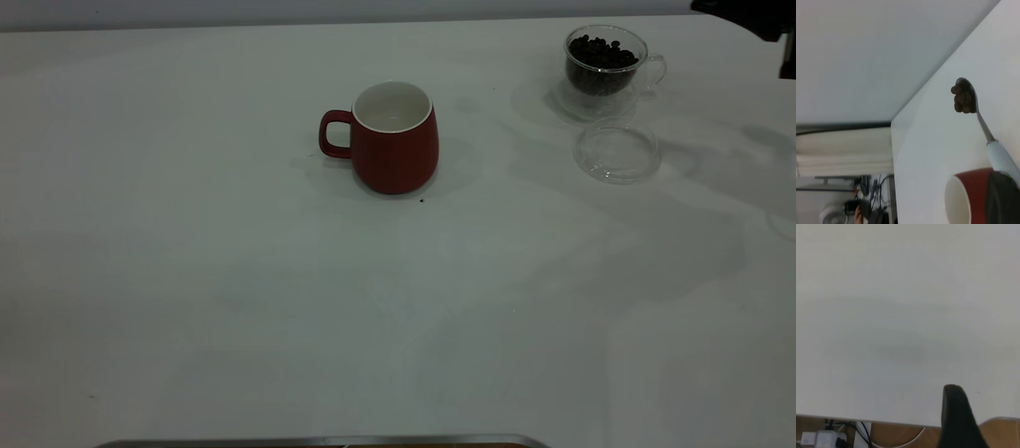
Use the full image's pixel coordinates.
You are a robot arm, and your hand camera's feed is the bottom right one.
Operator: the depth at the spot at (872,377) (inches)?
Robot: 19.1 in
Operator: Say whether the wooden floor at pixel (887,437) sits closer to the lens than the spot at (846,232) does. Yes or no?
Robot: no
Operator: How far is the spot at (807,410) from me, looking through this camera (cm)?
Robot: 45.8 cm
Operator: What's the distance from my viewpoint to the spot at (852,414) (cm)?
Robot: 45.7 cm
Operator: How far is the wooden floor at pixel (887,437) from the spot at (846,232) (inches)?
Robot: 42.8 in
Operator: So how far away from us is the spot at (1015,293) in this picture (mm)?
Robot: 574 mm
